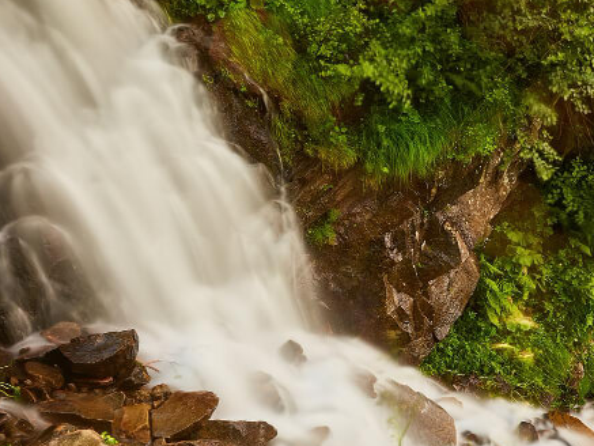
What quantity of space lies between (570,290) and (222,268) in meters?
4.80

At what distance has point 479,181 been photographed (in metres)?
6.83

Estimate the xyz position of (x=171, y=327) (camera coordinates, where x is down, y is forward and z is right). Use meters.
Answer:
(0.97, 5.33, -1.08)

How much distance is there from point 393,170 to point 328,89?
1141mm

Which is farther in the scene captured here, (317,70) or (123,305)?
(317,70)

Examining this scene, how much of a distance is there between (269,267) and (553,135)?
4306 millimetres

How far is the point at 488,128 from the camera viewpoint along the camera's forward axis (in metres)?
6.38

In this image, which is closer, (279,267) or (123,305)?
(123,305)

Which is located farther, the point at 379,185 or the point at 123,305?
the point at 379,185

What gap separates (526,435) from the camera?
582 cm

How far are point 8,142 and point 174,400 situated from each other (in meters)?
2.46

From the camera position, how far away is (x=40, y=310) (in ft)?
15.6

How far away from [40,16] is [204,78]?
4.88ft

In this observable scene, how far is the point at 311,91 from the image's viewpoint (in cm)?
613

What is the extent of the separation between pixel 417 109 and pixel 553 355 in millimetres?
3669

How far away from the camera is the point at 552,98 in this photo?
646 cm

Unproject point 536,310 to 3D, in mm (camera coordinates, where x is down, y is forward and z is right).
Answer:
(1225, 7254, 3350)

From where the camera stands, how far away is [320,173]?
6227mm

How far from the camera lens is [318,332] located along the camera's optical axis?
6.30 m

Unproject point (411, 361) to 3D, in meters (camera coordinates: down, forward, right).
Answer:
(1.69, 6.57, 1.42)

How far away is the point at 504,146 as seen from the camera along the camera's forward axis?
22.1 feet
